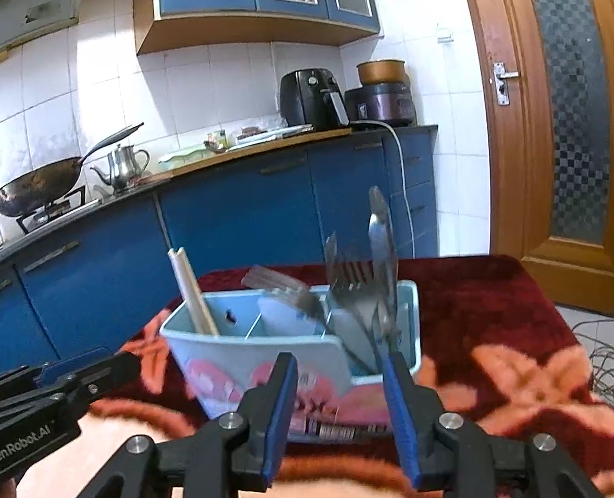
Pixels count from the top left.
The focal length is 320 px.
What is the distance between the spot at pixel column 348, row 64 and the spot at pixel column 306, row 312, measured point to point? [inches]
68.7 in

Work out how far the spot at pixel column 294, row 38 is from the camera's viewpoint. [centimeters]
130.3 cm

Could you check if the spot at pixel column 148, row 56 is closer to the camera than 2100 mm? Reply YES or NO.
YES

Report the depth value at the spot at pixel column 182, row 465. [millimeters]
63 mm

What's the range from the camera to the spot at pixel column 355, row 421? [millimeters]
205 mm

